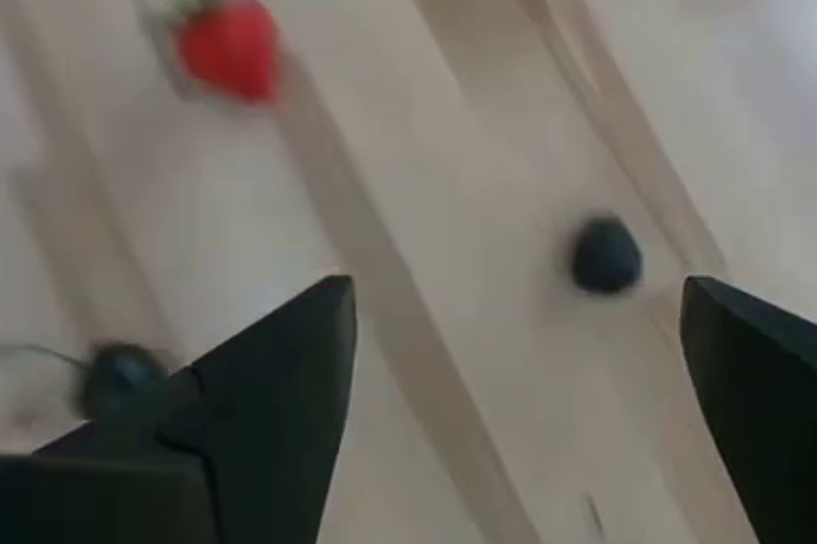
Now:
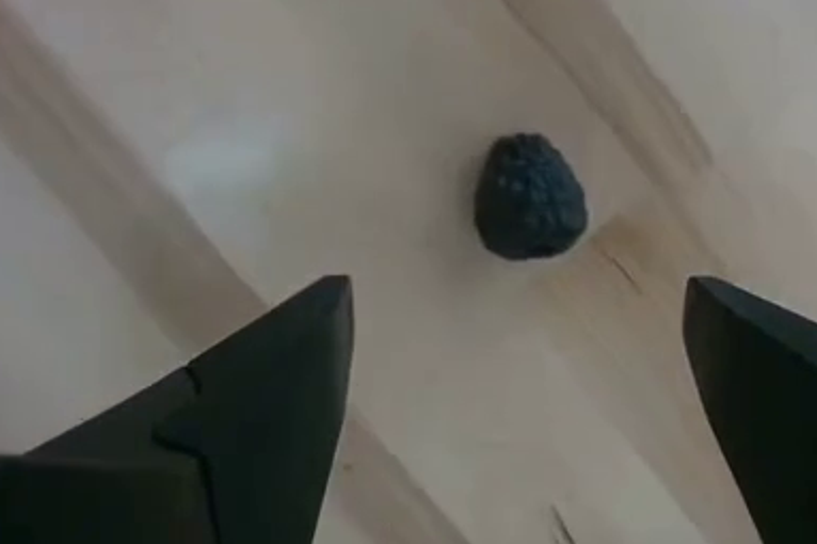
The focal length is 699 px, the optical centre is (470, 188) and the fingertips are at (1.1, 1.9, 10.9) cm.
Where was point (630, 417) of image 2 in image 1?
[656, 438]
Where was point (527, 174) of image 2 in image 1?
[603, 231]
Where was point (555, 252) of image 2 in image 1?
[619, 294]
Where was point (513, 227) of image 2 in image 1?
[592, 266]
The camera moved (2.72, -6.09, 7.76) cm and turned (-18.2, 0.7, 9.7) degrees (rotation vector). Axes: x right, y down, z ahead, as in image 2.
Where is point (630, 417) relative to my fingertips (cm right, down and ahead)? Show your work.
Same point in image 1: (656, 438)
Lens distortion: small
With the camera's turn undone = (656, 438) rotated by (18.2, -0.7, -9.7) degrees = (657, 175)
Parallax in y = 175 - 417 = -242 px
Pixels from centre = 175 - 188 = -13 px
Depth = (focal length × move down - pixels from centre × move ahead) / parallax = (699 × (-6.09) - (-13) × 7.76) / (-242) = (-4256.91 - (-100.88)) / (-242) = -4156.03 / (-242) = 17.2 cm
Right of the camera = (x - centre x) × depth / focal length = (630 - 470) × 17.2 / 699 = 3.9 cm
Down from the camera = (y - centre y) × depth / focal length = (417 - 188) × 17.2 / 699 = 5.6 cm
From the fingertips = (right, down, depth) - fingertips = (3.9, 5.6, 17.2) - (1.1, 1.9, 10.9) = (2.8, 3.7, 6.3) cm
Between the fingers? no
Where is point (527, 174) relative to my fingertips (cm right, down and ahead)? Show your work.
Same point in image 1: (603, 231)
Lens distortion: small
With the camera's turn undone = (603, 231) rotated by (18.2, -0.7, -9.7) degrees = (585, -17)
Parallax in y = -17 - 174 = -191 px
Pixels from centre = -17 - 188 = -205 px
Depth = (focal length × move down - pixels from centre × move ahead) / parallax = (699 × (-6.09) - (-205) × 7.76) / (-191) = (-4256.91 - (-1590.8)) / (-191) = -2666.11 / (-191) = 14.0 cm
Right of the camera = (x - centre x) × depth / focal length = (527 - 470) × 14.0 / 699 = 1.1 cm
Down from the camera = (y - centre y) × depth / focal length = (174 - 188) × 14.0 / 699 = -0.3 cm
From the fingertips = (right, down, depth) - fingertips = (1.1, -0.3, 14.0) - (1.1, 1.9, 10.9) = (0.0, -2.2, 3.1) cm
Between the fingers? no
